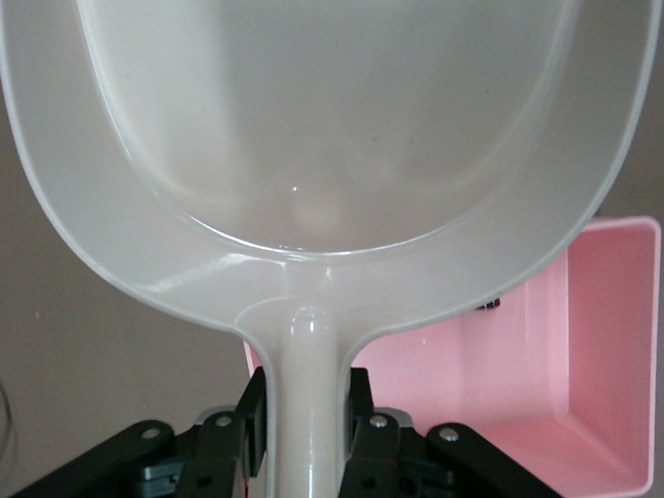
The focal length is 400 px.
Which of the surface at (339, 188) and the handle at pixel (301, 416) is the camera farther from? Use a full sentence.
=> Of the surface at (339, 188) and the handle at pixel (301, 416), the camera is farther from the surface at (339, 188).
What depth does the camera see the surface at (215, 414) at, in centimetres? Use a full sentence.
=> In this image, the depth of the surface at (215, 414) is roughly 12.1 cm.
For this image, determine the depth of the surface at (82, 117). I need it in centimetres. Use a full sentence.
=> Measured from the camera, the surface at (82, 117) is 16.2 cm away.
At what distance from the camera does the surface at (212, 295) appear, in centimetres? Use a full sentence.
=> The distance from the camera to the surface at (212, 295) is 15.3 cm.
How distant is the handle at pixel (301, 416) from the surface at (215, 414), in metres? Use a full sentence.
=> In the real scene, the surface at (215, 414) and the handle at pixel (301, 416) are separated by 0.028 m, point to point.
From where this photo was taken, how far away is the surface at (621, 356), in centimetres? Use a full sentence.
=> The depth of the surface at (621, 356) is 33.6 cm.
